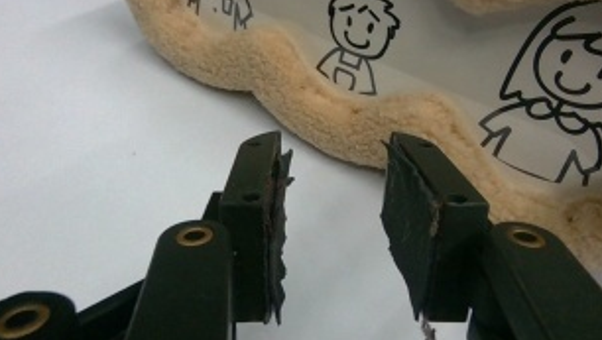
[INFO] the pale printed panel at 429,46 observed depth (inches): 6.8
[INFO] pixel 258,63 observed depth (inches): 8.1
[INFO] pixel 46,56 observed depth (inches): 10.1
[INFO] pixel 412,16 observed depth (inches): 6.8
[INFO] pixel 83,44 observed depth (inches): 10.4
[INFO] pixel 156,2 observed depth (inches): 9.2
